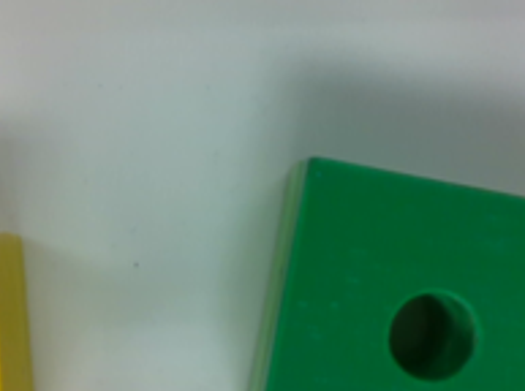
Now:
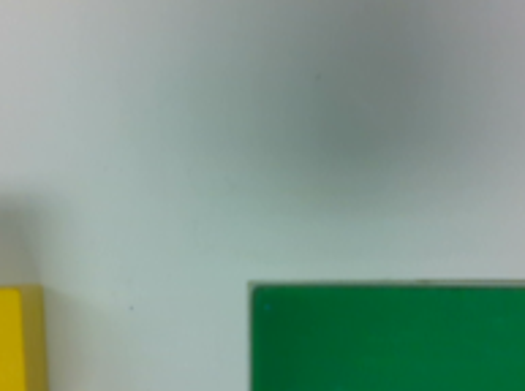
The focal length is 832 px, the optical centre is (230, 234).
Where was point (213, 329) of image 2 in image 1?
[240, 292]
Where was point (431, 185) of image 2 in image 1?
[514, 107]
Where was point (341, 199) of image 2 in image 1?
[401, 125]
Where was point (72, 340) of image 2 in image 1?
[60, 307]
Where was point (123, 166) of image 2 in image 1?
[123, 85]
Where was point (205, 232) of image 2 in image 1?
[228, 168]
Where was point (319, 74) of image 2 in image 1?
out of view
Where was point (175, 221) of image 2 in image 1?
[190, 154]
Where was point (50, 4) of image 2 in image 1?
out of view
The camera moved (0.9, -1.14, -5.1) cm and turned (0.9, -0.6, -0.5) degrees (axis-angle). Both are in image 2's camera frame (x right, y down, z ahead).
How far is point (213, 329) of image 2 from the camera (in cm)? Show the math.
In image 1: (240, 292)
Lens distortion: small
With the camera's turn undone = (240, 292) rotated by (-0.9, 0.6, 0.5) degrees = (248, 305)
Parallax in x = 248 - 213 = 35 px
Pixels from centre = 248 - 230 = 18 px
Depth = (focal length * move right - pixels from centre * move ahead) / parallax = (832 * 0.9 - 18 * (-5.1)) / 35 = (748.8 - (-91.8)) / 35 = 840.6 / 35 = 24.0 cm
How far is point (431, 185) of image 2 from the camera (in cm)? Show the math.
In image 1: (514, 107)
Lens distortion: small
With the camera's turn undone = (514, 107) rotated by (-0.9, 0.6, 0.5) degrees = (524, 122)
Parallax in x = 524 - 431 = 93 px
Pixels from centre = 524 - 230 = 294 px
Depth = (focal length * move right - pixels from centre * move ahead) / parallax = (832 * 0.9 - 294 * (-5.1)) / 93 = (748.8 - (-1499.4)) / 93 = 2248.2 / 93 = 24.2 cm
